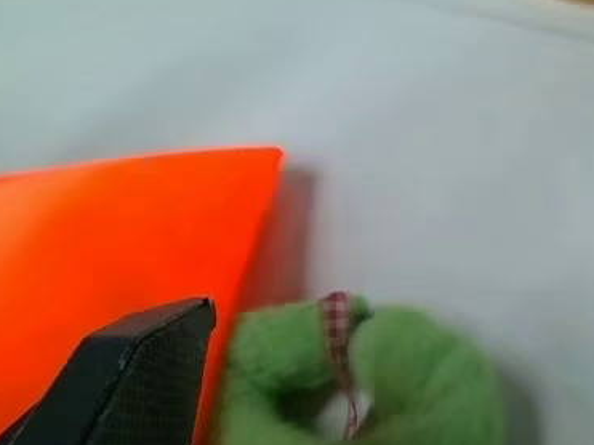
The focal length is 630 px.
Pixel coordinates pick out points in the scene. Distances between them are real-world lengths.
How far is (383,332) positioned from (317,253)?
0.050m

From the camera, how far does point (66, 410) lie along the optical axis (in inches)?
2.60

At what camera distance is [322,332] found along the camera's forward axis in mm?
140

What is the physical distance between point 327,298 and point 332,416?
0.089 ft

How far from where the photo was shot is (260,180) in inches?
7.59

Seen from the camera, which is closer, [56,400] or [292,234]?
[56,400]

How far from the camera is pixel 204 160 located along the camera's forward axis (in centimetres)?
20.0

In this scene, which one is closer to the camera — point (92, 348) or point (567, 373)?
point (92, 348)

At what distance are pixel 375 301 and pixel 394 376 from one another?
3.7 centimetres

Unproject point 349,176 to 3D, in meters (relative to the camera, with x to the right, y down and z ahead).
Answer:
(0.017, -0.014, 0.204)

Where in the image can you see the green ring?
(359, 424)

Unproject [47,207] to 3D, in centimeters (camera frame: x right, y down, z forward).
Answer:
(-6.9, -0.4, 18.6)

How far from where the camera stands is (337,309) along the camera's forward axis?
142 millimetres

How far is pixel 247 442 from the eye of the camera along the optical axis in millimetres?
121

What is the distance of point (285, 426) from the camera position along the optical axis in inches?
4.89

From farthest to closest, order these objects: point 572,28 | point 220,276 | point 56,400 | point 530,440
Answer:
1. point 572,28
2. point 220,276
3. point 530,440
4. point 56,400

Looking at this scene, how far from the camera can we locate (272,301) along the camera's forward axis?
17.1 centimetres

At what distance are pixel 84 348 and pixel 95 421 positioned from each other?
14mm
